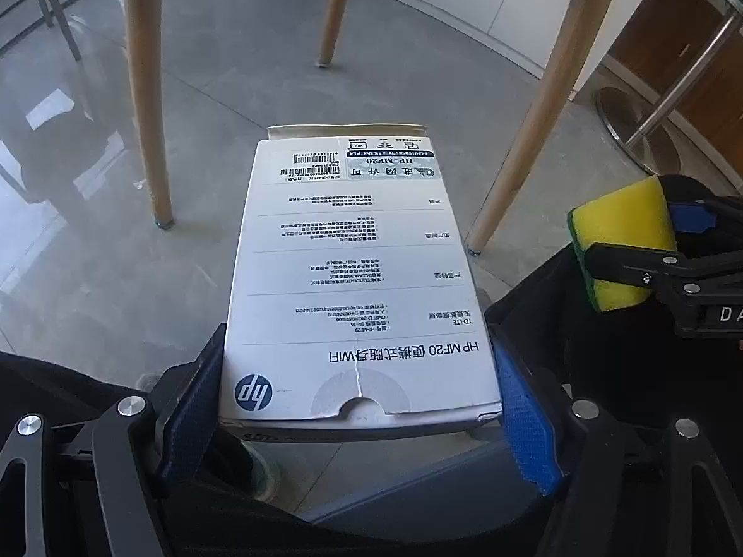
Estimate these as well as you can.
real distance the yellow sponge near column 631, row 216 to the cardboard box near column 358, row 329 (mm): 150
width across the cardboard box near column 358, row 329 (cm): 7.1
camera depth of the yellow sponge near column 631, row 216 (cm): 15.8
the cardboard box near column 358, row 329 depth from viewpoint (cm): 10.3
